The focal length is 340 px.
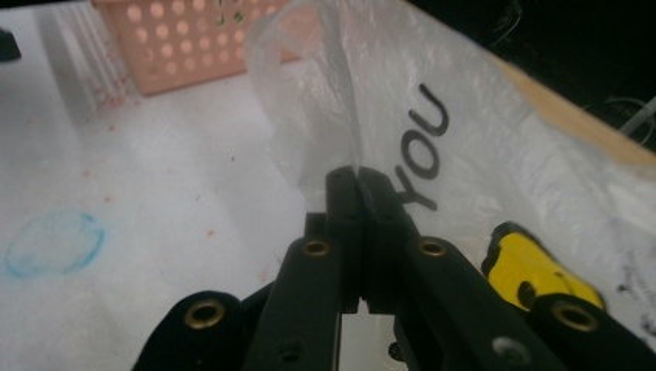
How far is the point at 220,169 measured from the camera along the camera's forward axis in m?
0.24

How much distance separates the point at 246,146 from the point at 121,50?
114 millimetres

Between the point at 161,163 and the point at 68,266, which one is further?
the point at 161,163

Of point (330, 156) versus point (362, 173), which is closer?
point (362, 173)

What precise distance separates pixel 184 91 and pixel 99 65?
0.09 meters

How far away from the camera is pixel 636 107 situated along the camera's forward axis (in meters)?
1.26

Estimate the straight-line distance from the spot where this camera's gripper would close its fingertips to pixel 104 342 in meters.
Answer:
0.15

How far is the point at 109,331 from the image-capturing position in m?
0.17

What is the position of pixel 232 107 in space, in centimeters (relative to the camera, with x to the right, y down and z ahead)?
(-8.0, -6.6, 28.4)

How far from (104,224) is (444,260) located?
209 millimetres

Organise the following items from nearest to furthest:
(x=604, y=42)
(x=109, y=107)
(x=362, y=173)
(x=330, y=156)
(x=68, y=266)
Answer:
(x=362, y=173), (x=330, y=156), (x=68, y=266), (x=109, y=107), (x=604, y=42)

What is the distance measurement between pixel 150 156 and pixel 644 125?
5.329ft

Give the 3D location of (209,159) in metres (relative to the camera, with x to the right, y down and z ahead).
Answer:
(-0.086, -0.018, 0.245)

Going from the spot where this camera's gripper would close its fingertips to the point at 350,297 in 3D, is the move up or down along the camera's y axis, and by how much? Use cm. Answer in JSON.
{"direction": "down", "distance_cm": 2.1}

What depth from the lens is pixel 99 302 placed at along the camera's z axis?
17.6 cm

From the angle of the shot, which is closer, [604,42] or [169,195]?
[169,195]

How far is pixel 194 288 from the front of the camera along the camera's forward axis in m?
0.19

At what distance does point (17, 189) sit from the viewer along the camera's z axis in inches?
8.36

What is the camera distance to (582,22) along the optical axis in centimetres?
141.7

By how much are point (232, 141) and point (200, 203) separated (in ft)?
0.20

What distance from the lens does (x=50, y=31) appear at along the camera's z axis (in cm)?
32.0

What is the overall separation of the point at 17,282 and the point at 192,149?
0.12 metres

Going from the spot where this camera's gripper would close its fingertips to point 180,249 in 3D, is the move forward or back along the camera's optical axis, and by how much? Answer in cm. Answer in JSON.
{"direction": "forward", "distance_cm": 8.6}

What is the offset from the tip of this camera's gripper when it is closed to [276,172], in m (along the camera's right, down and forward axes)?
(-0.046, -0.016, 0.132)

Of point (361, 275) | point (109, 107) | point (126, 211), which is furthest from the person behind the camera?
point (109, 107)

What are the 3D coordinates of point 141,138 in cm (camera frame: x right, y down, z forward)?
(-13.9, -3.5, 25.1)

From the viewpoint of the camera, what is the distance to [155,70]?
0.27 meters
